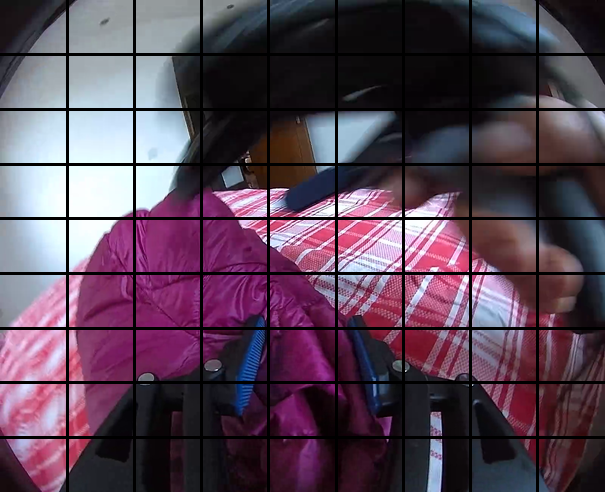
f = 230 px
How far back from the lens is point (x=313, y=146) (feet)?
7.4
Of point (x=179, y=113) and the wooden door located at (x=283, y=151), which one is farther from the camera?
wooden door located at (x=283, y=151)
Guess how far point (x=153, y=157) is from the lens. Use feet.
5.4
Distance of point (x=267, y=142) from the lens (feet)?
7.8
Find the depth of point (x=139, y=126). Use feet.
4.7
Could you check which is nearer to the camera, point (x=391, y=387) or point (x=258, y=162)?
point (x=391, y=387)
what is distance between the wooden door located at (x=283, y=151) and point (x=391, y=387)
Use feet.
8.5
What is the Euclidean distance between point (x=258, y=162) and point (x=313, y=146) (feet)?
2.6
